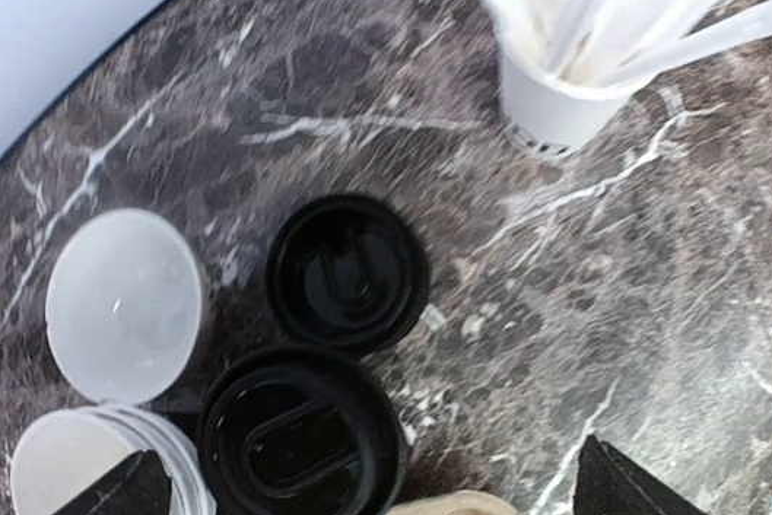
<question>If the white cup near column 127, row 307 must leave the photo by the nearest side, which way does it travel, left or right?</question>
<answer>Left</answer>
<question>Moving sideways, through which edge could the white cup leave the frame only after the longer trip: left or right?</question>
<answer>Right</answer>
